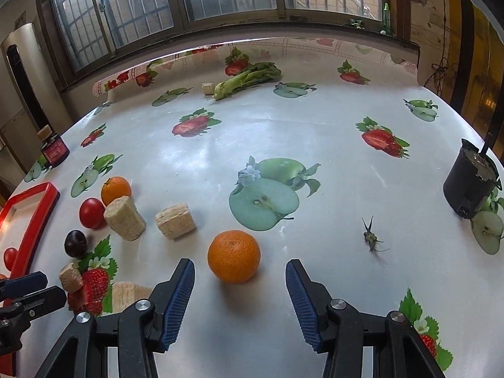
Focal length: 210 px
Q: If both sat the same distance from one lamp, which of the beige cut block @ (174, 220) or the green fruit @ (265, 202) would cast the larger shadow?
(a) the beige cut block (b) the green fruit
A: b
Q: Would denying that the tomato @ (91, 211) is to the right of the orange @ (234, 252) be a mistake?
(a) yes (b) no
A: b
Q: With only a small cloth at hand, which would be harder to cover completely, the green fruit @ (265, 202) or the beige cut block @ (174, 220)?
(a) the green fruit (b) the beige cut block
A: a
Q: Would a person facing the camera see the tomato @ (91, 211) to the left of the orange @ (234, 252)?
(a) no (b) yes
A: a
